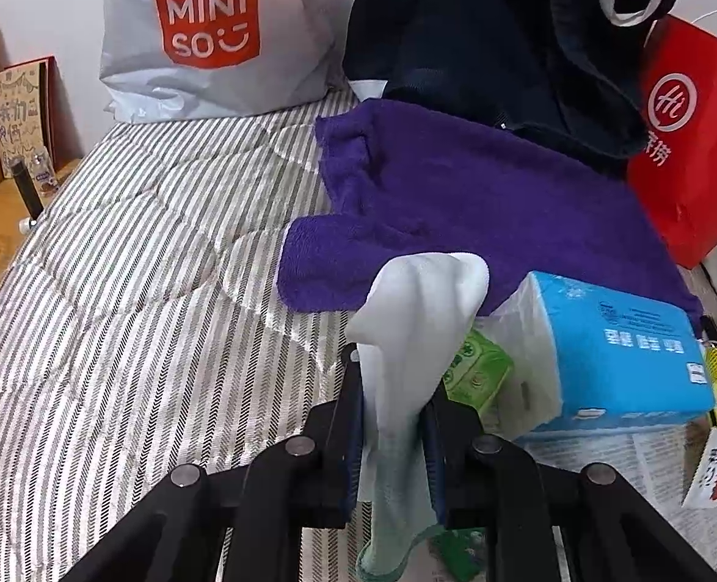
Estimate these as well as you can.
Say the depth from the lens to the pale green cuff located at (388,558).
~9.7 cm
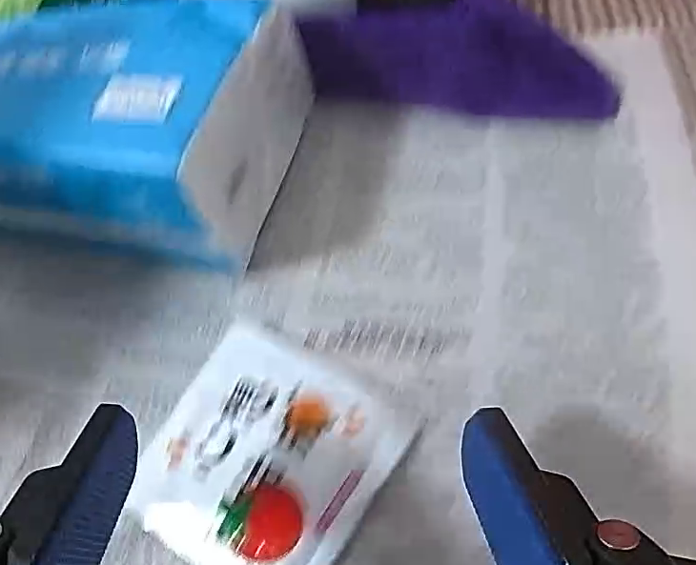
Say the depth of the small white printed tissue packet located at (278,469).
~15.2 cm
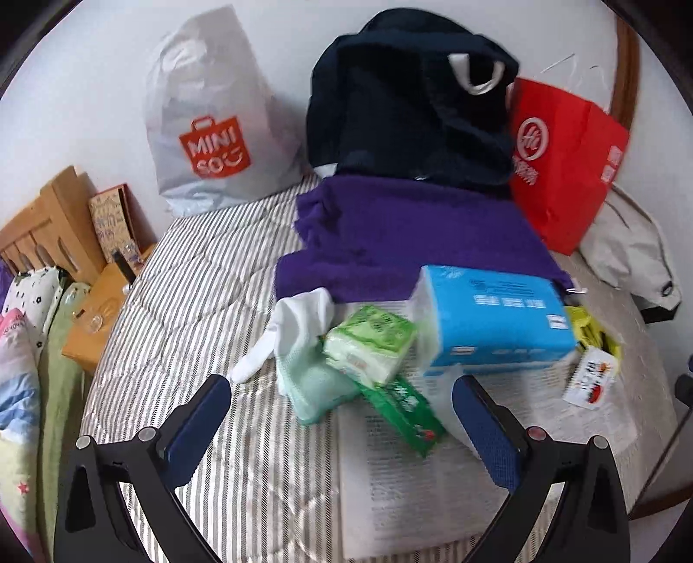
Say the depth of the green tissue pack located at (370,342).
~18.6 cm
